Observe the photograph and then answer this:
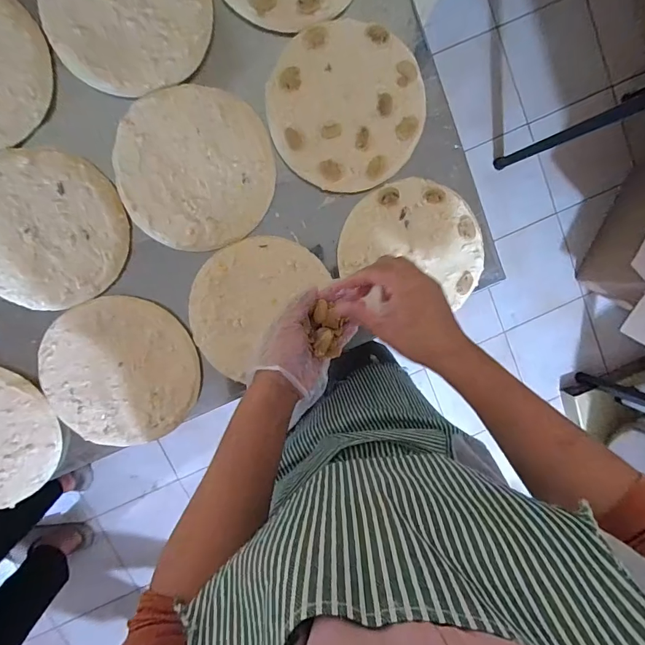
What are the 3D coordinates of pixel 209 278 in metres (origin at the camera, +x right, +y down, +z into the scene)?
(-0.153, -0.059, 0.538)

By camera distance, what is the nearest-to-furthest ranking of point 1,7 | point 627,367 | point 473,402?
point 473,402
point 1,7
point 627,367

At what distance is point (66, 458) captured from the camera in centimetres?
57.6

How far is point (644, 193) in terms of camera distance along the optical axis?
115.3 centimetres

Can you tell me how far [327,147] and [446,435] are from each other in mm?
419

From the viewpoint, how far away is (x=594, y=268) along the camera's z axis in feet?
4.324

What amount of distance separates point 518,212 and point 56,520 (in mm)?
1804

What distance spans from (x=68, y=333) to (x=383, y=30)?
0.572 m

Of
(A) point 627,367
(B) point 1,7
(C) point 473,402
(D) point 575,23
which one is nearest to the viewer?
(C) point 473,402

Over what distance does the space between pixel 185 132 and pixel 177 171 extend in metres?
0.049

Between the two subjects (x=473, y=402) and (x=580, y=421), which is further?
(x=580, y=421)

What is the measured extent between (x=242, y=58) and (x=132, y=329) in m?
0.397

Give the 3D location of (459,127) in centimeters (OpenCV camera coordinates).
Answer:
(43.7, -62.0, 126.3)

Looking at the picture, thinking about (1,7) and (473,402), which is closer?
(473,402)

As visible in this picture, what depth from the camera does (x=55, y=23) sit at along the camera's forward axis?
48.6cm

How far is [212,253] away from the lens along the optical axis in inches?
21.34

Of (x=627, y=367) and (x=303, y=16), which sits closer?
(x=303, y=16)

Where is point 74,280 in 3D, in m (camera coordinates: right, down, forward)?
(-0.329, -0.056, 0.526)

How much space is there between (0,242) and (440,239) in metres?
0.584

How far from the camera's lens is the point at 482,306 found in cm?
133.3

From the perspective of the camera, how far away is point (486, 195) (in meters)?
1.301

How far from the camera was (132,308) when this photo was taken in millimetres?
541

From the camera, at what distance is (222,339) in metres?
0.550
